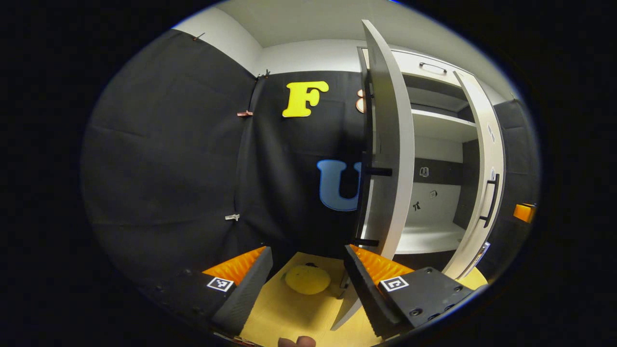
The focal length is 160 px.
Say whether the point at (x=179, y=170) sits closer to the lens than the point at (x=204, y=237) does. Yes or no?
yes

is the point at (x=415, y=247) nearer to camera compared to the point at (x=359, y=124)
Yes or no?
yes

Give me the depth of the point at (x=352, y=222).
approximately 0.852 m

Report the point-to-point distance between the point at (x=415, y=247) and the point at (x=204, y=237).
approximately 0.888 m

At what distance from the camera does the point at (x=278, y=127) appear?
approximately 0.910 m

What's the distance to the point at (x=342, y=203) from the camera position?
approximately 0.864 m

